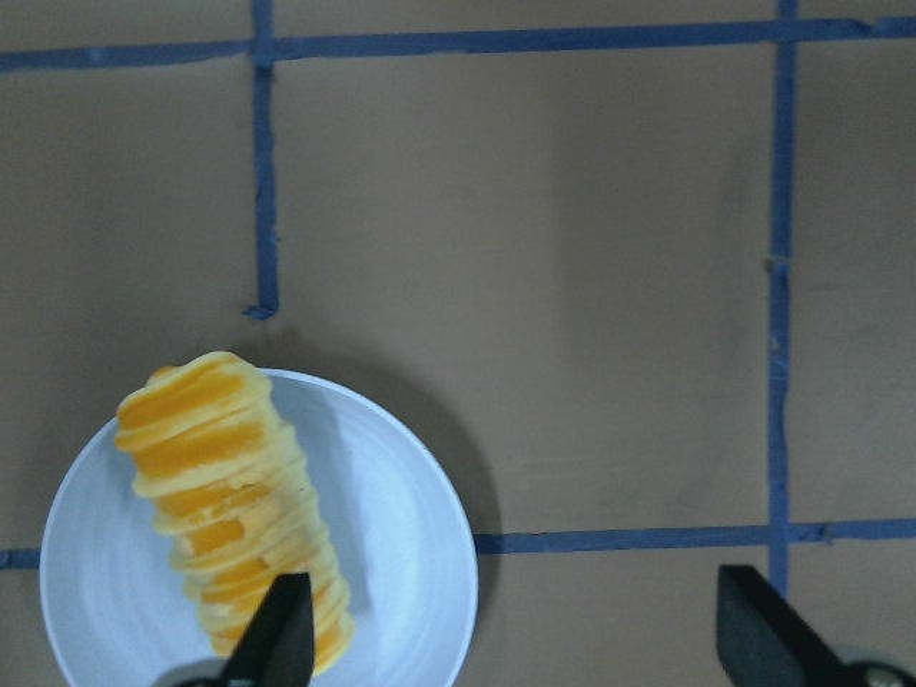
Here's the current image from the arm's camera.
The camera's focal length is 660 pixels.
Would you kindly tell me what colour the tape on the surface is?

The tape on the surface is blue.

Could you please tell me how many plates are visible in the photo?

There is one plate visible.

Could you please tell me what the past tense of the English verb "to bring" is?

The past tense of "to bring" is "brought".

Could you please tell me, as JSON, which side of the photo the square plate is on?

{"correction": "The plate is round, not square.", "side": "left"}

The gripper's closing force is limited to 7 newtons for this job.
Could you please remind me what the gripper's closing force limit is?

The gripper's closing force is limited to 7 newtons.

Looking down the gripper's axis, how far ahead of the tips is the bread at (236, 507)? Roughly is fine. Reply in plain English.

The bread at (236, 507) is 11 cm ahead.

